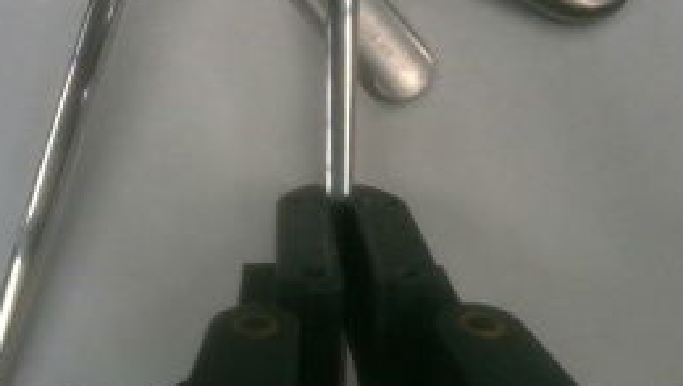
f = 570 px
The point at (32,45) is how far from the camera? 109 mm.
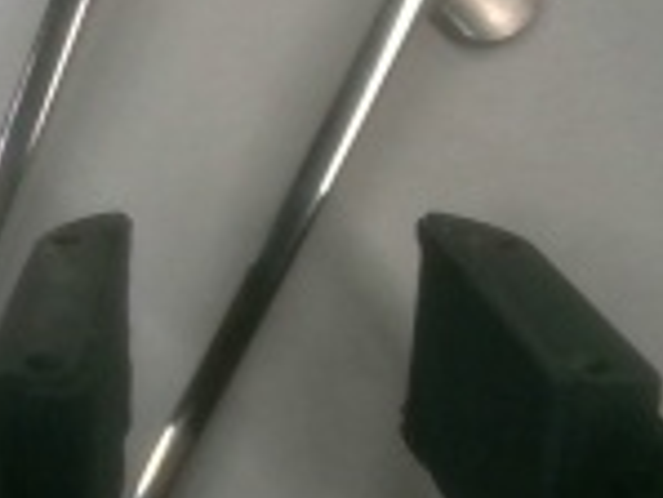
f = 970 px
The point at (553,55) is how far from the camera? 129 mm.
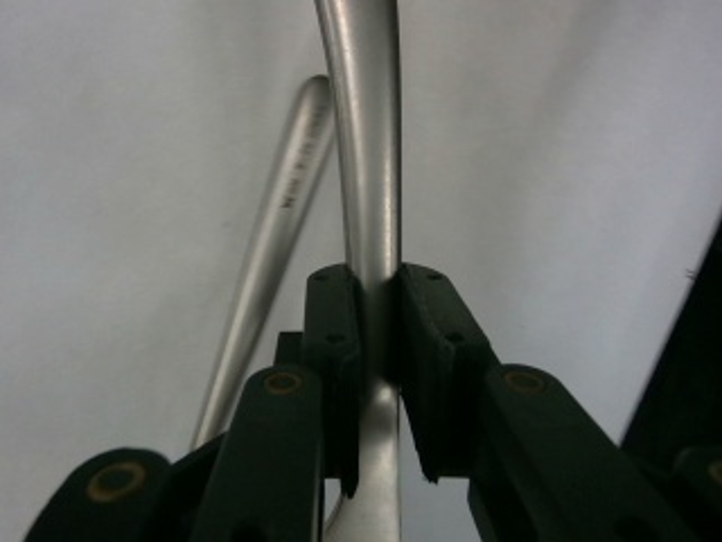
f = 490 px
The point at (468,247) is how far from the camera? 148 mm.
